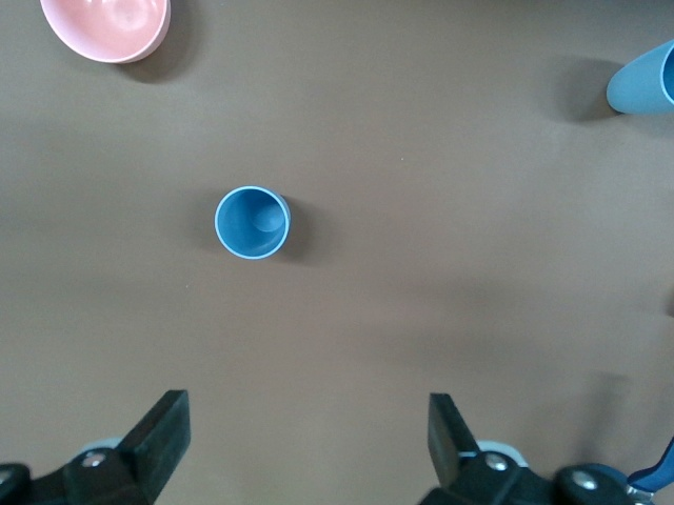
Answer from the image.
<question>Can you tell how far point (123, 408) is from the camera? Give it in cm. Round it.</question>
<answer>60 centimeters</answer>
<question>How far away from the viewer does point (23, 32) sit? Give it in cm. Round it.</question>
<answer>49 centimeters</answer>
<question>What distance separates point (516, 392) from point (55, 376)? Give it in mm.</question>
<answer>675 millimeters</answer>
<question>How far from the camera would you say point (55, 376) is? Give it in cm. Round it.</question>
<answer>59 centimeters</answer>
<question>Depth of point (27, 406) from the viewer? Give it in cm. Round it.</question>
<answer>60 centimeters</answer>
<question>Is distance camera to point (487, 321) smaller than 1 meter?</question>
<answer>yep</answer>
